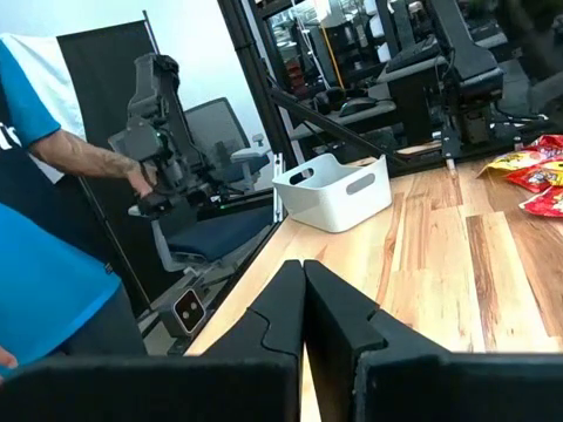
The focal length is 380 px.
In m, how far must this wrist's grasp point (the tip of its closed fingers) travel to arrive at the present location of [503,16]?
0.507

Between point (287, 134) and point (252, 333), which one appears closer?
point (252, 333)

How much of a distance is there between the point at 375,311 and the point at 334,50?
3730mm

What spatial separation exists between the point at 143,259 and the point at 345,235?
211.8 centimetres

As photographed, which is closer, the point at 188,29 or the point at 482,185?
the point at 482,185

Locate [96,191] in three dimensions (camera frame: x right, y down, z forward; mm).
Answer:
(-1102, -115, 2230)

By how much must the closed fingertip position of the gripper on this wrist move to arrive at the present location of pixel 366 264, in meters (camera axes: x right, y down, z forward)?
(0.101, 0.050, 0.380)

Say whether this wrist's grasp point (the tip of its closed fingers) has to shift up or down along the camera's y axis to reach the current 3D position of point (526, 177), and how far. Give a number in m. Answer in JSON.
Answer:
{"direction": "up", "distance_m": 0.064}

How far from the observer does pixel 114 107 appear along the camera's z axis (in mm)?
2156

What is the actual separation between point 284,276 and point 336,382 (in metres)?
0.029

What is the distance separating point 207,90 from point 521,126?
2996 millimetres

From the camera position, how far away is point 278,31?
3.664 metres

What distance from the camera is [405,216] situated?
1.885 feet

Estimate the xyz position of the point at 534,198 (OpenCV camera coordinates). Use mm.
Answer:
(308, -15, 470)

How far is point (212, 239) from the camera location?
5.785 feet

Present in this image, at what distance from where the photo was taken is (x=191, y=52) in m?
3.178

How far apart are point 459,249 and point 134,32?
2.432 meters

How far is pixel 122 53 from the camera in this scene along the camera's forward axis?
2216mm

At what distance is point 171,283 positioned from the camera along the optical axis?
2576 mm

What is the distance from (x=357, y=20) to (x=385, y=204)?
10.366 feet

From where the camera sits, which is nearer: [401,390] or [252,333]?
[401,390]

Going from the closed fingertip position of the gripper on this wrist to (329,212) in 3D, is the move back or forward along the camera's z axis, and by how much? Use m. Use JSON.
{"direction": "forward", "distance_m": 0.478}

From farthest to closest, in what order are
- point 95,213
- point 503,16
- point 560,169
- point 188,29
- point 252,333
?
point 188,29 → point 95,213 → point 560,169 → point 503,16 → point 252,333

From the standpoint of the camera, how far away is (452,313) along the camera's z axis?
1.171 feet

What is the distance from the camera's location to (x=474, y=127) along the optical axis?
666mm

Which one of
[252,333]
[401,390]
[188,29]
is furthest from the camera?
[188,29]

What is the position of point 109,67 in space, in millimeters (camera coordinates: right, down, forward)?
(-990, -826, 2151)
